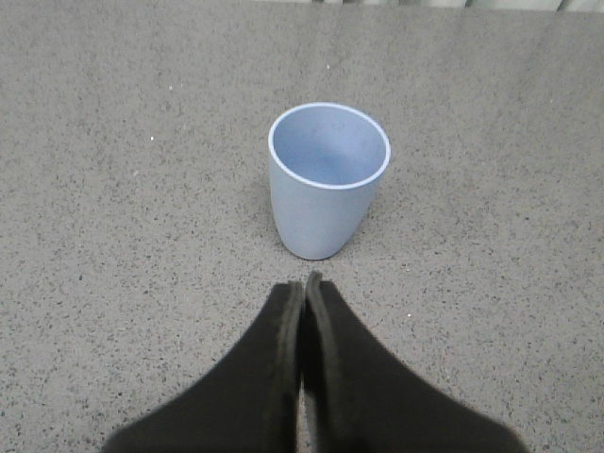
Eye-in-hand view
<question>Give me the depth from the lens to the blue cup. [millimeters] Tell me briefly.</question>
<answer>346 mm or so.</answer>
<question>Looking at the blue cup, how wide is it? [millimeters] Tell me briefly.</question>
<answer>I'd estimate 72 mm.</answer>
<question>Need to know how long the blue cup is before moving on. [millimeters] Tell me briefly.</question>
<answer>114 mm.</answer>
